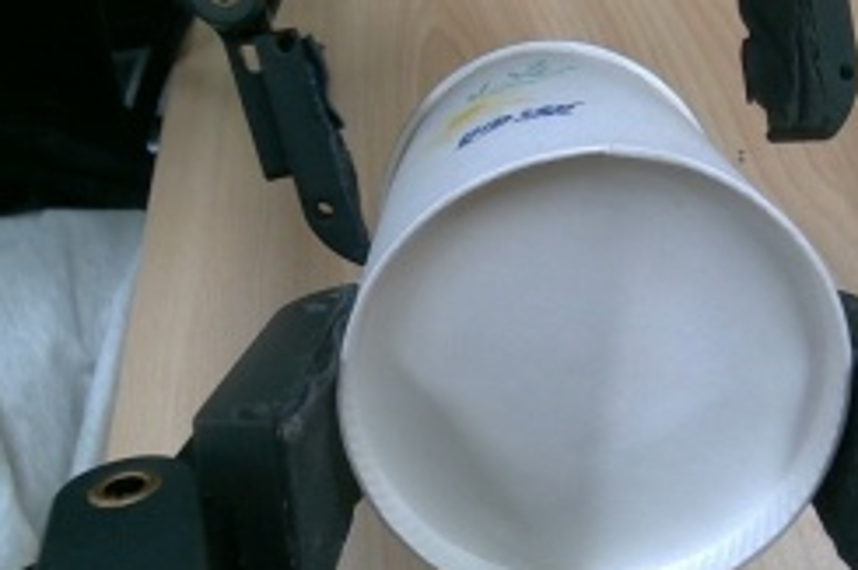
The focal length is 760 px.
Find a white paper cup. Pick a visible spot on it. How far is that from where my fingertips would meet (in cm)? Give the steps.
Where the fingertips would meet: pixel (572, 358), depth ~ 11.2 cm
White paper cup: pixel (593, 372), depth ~ 7.9 cm
Ahead = object depth - fingertip depth = 7.9 - 11.2 = -3.3 cm
Right of the fingertips ~ 0.0 cm
Down from the fingertips ~ -0.1 cm
Total distance = sqrt(ahead**2 + right**2 + down**2) = sqrt((-3.3)**2 + 0.0**2 + (-0.1)**2) = 3.3 cm
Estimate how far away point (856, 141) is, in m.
0.27
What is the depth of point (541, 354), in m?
0.08
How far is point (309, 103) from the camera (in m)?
0.12
